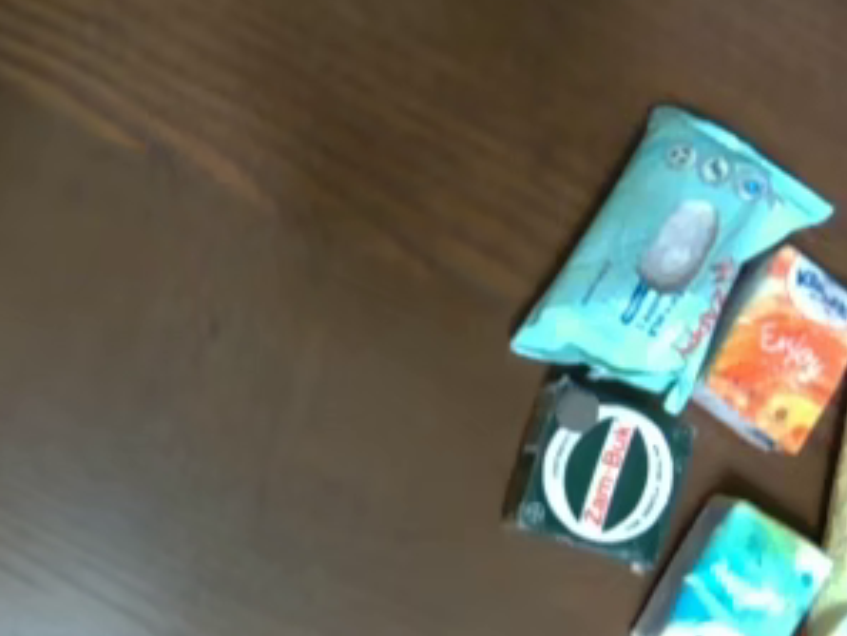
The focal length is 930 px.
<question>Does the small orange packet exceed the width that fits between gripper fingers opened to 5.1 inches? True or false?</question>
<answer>False.</answer>
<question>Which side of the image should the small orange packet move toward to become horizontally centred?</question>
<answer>left</answer>
